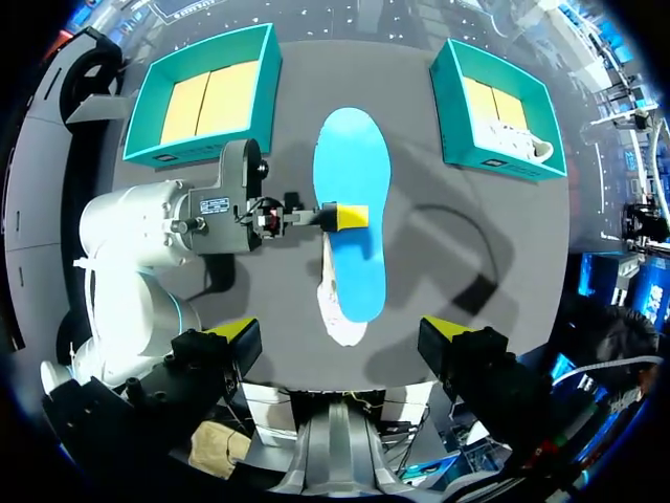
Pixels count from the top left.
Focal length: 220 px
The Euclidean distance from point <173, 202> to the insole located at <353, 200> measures 7.4 inches.
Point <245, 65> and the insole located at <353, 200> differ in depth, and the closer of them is the insole located at <353, 200>.
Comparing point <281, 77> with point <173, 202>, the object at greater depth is point <281, 77>.
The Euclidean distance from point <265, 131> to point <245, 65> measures 10.7 inches.
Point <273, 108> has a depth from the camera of 17.5 inches.
